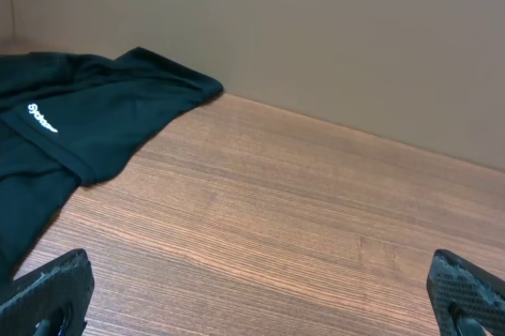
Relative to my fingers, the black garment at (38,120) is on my left.
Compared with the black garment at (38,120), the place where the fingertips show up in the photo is lower.
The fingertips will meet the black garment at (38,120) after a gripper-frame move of 10.2 inches left, 3.1 inches down and 11.7 inches forward.
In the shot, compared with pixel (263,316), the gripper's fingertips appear higher.
